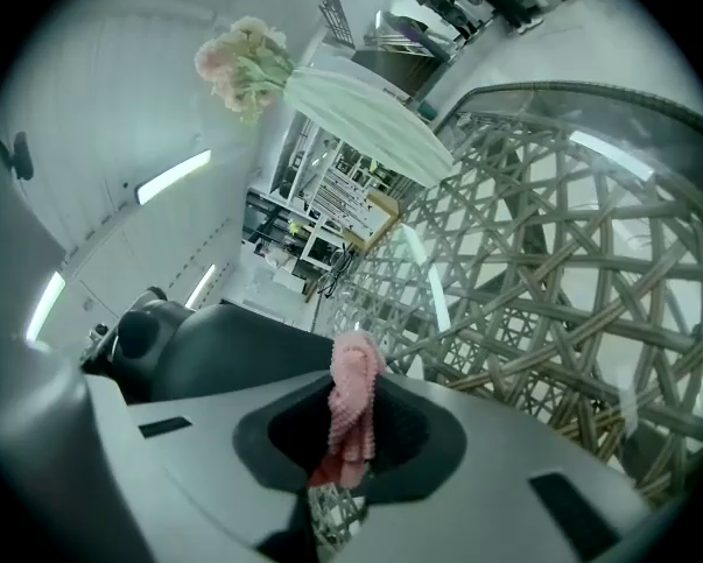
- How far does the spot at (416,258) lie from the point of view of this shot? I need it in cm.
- About 20.1 centimeters from the camera.
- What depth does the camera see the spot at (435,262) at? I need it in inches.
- Maybe 6.7 inches.
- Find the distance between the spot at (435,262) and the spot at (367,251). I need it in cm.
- Close to 19.3 centimeters.
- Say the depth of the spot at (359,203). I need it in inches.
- Somewhere near 11.1 inches.
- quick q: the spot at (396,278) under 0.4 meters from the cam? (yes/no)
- yes
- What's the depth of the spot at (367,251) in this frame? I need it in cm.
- That's 35.0 centimeters.
